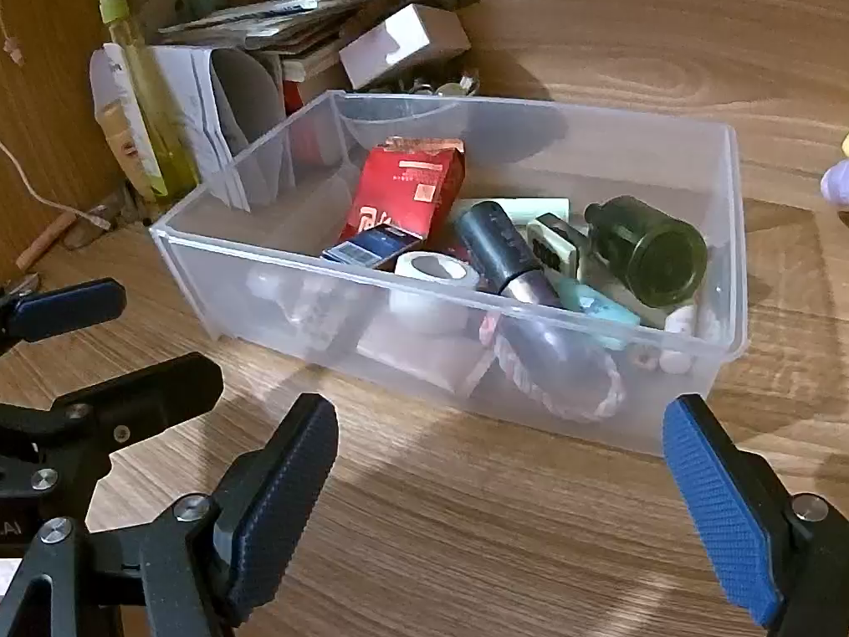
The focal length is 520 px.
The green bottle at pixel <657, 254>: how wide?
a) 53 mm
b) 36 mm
b
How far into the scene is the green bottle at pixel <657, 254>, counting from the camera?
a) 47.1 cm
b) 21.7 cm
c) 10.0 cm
b
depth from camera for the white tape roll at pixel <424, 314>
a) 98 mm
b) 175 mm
b
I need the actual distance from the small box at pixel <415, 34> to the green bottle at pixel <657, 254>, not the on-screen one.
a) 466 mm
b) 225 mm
b
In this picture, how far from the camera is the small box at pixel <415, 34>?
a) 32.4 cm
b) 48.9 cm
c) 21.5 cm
a
